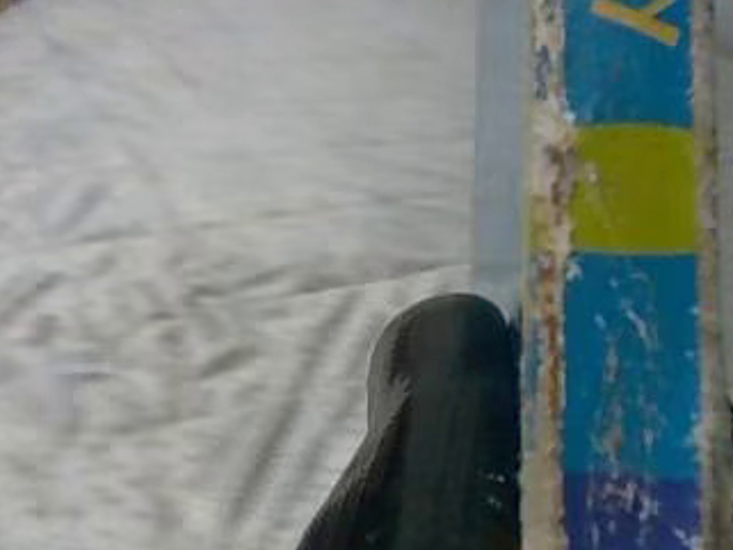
**Question:** What depth does the camera see the point at x=544, y=375 at? (Unit: m)
**Answer:** 0.059 m

**Question:** What depth does the camera see the point at x=117, y=354 at? (Unit: m)
**Answer:** 0.612 m

**Question:** What depth does the camera see the point at x=215, y=44 at? (Unit: m)
**Answer:** 1.007 m

**Question:** What depth does the camera see the point at x=633, y=254 at? (Unit: m)
**Answer:** 0.059 m

